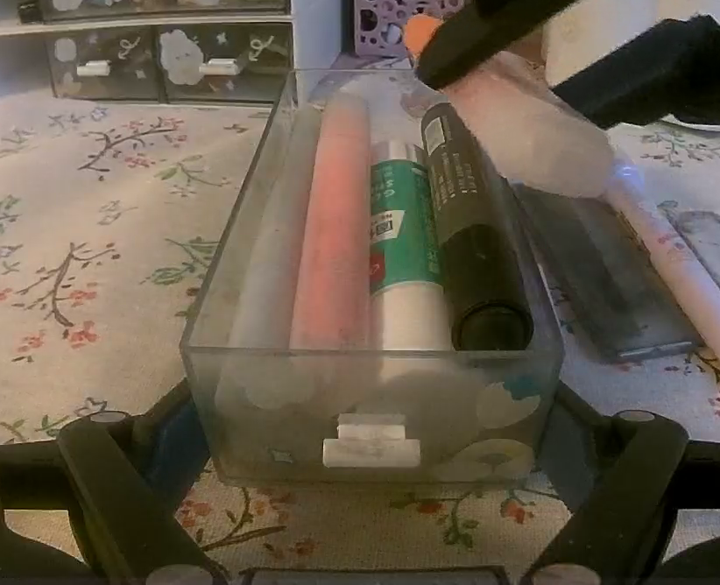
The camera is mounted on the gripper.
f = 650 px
### the camera and the dark flat case located at (607, 269) less than 12 in apart?
yes

### Distance from camera: which is greater, the spot at pixel (191, 571) or the white-pink pen located at (695, 269)? Reply in plain English.
Of the spot at pixel (191, 571) and the white-pink pen located at (695, 269), the one sitting further away is the white-pink pen located at (695, 269).

### Report the depth value at the spot at pixel (356, 458). Reply in plain English.
The camera is separated from the spot at pixel (356, 458) by 4.9 in.

### Between the spot at pixel (572, 349) and the spot at pixel (144, 229), which is at greater depth? Reply in plain English.
Looking at the spot at pixel (572, 349) and the spot at pixel (144, 229), the one further back is the spot at pixel (144, 229).

### whether the spot at pixel (666, 391) is farther from the viewer than the spot at pixel (259, 384)
yes

